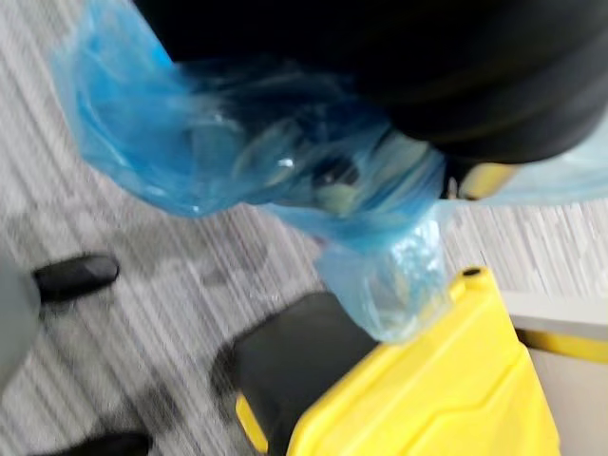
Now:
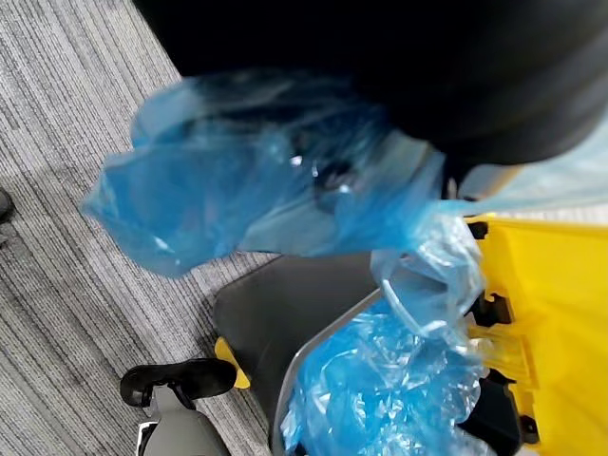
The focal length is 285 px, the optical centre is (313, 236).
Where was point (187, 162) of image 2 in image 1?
moved
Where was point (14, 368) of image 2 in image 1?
[53, 418]
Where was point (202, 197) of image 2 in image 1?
moved
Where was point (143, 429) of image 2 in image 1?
out of view
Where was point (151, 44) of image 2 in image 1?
hidden
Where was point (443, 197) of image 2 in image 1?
on the gripper
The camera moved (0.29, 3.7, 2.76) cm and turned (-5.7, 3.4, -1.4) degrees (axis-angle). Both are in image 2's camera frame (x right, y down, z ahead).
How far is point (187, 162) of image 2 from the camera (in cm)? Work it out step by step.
Same point in image 1: it moved, so can't triangulate
Depth by eye ≈ 9.1 cm
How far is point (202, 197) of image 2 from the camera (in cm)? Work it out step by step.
Same point in image 1: it moved, so can't triangulate
Depth by eye ≈ 9.7 cm
